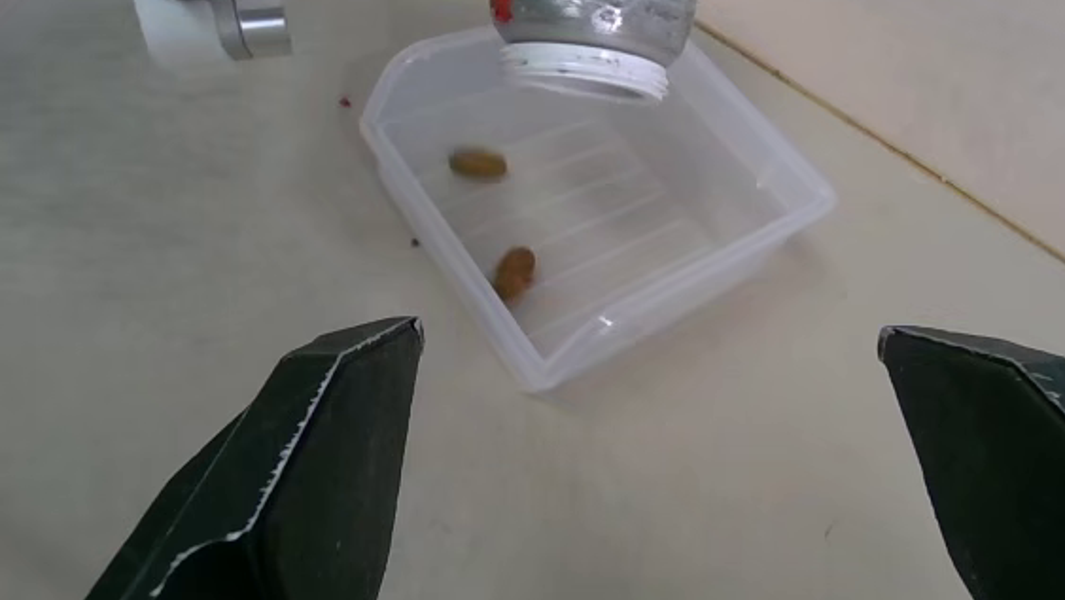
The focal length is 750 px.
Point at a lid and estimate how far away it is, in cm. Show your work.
Pixel: (581, 70)
Edge pixels: (502, 60), (666, 81)
Span in the image = sqrt((666 - 502)^2 + (81 - 60)^2) = 165 px
Physical span ≈ 3.6 cm
Distance = focal length * physical span / span in the image = 750 * 3.6 / 165 = 16.4 cm
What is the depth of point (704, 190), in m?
0.274
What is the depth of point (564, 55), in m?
0.158
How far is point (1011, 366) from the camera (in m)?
0.075
